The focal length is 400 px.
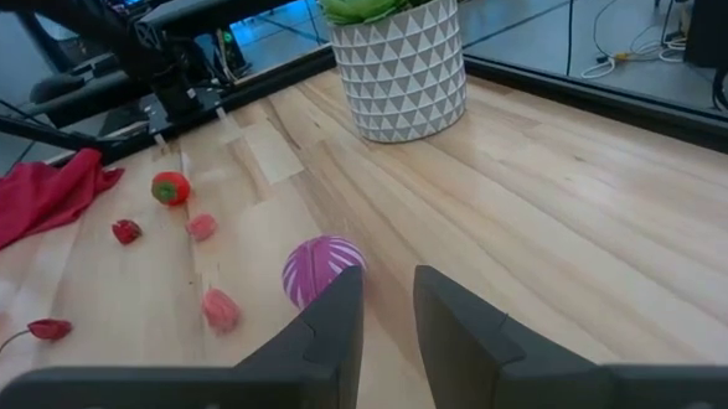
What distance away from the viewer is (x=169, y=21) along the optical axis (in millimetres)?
882

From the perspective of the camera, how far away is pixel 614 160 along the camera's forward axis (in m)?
0.32

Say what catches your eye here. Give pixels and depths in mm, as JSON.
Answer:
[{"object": "purple ribbed ball", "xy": [321, 268], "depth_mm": 252}]

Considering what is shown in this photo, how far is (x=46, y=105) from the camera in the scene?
2.849ft

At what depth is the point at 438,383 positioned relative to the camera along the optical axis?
0.282ft

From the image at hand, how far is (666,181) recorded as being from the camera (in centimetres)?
28.3

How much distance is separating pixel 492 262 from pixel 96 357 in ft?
0.98

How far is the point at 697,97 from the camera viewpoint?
1818 millimetres

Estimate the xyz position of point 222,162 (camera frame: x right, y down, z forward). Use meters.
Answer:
(-0.183, -0.054, 0.517)

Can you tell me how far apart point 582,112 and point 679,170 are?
116 mm

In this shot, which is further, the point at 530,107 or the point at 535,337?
the point at 530,107

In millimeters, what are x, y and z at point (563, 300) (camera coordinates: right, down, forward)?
(114, 55, 231)

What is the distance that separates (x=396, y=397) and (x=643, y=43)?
9.370 ft

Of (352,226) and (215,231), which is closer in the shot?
(352,226)

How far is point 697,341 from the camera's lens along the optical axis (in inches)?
7.68

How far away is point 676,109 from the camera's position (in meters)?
0.32

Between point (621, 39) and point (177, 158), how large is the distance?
9.236 feet

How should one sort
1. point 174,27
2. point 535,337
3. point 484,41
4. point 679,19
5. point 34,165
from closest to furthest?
point 535,337, point 34,165, point 174,27, point 679,19, point 484,41
